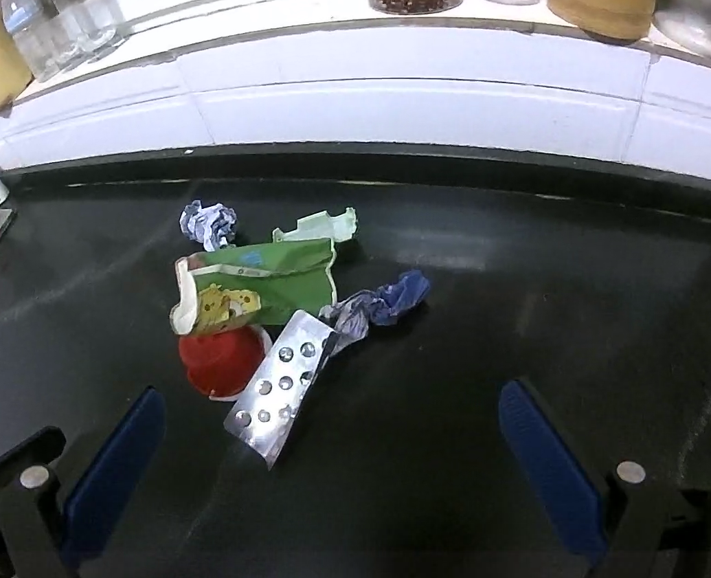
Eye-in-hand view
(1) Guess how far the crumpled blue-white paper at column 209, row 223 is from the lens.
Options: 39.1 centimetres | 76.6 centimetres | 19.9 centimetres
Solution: 39.1 centimetres
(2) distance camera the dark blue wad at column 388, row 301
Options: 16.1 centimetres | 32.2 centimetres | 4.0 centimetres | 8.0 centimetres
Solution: 32.2 centimetres
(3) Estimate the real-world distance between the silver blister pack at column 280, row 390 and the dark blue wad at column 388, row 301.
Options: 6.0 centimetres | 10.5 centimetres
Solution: 10.5 centimetres
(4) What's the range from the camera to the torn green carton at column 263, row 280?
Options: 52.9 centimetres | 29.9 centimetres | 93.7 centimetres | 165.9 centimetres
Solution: 29.9 centimetres
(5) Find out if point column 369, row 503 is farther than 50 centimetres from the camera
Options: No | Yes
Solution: No
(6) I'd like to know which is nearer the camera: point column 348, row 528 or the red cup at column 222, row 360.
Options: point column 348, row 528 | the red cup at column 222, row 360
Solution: point column 348, row 528
